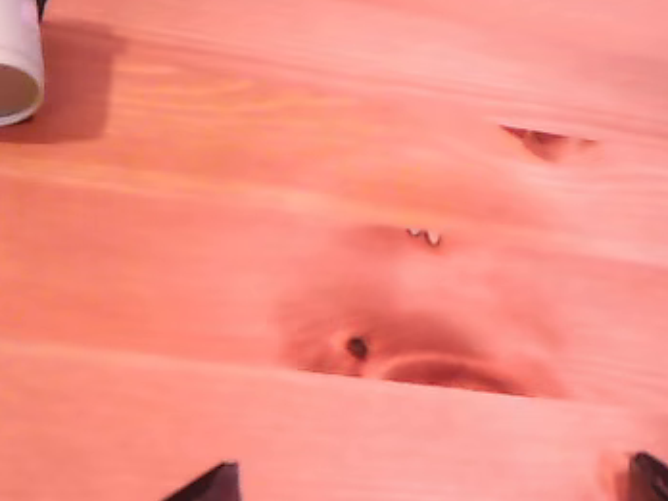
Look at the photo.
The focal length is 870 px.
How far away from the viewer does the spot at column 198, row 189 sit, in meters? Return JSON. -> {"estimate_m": 0.220}
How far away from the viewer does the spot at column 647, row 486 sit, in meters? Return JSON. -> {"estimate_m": 0.116}
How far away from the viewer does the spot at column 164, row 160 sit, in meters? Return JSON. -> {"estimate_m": 0.225}
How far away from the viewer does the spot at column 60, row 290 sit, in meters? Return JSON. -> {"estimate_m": 0.193}
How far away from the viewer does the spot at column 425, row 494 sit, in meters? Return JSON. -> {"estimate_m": 0.173}
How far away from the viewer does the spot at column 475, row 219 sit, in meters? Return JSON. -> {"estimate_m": 0.228}
